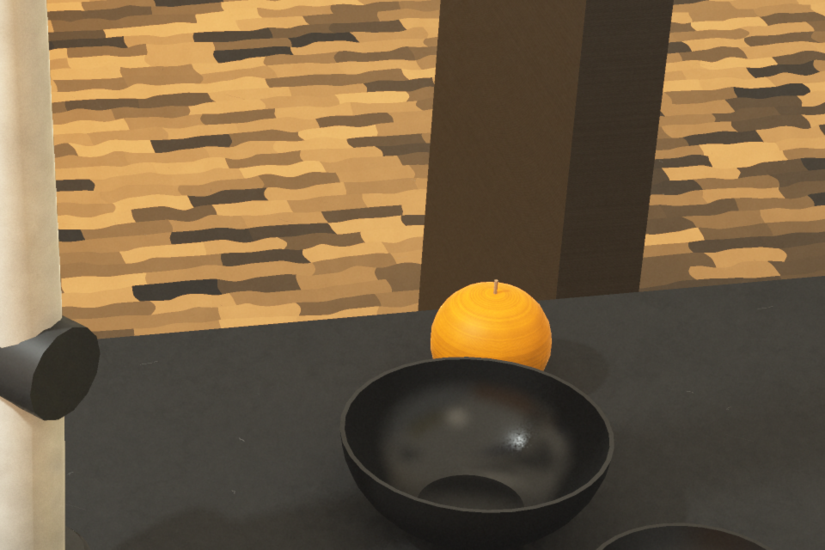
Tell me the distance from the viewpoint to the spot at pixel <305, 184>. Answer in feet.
12.0 feet.
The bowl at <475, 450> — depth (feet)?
6.2 feet.
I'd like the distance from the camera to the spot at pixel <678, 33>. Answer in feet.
13.5 feet.
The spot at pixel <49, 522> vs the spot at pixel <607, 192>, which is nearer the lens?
The spot at pixel <49, 522>.
